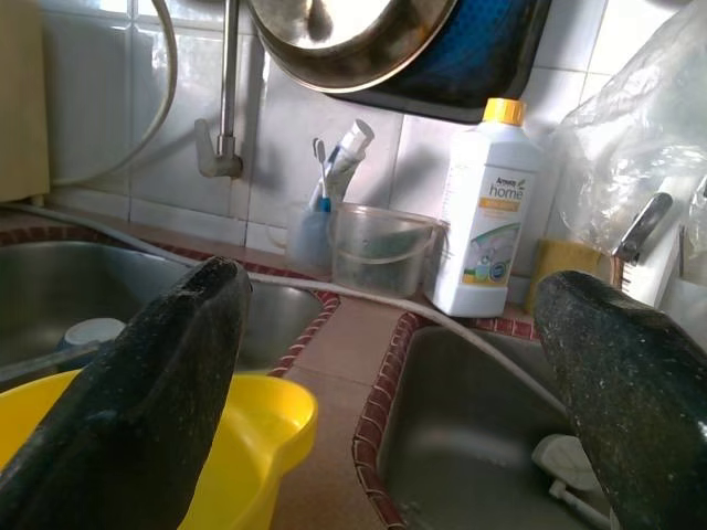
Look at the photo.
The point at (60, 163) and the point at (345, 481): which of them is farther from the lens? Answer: the point at (60, 163)
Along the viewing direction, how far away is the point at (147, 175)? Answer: 64.4 centimeters
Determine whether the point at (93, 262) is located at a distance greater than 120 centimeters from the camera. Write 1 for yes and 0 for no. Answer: 0
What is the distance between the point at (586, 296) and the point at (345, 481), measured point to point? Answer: 18.6 centimeters
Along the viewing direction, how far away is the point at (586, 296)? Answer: 8.5 centimeters
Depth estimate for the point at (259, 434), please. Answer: 17.6 centimeters
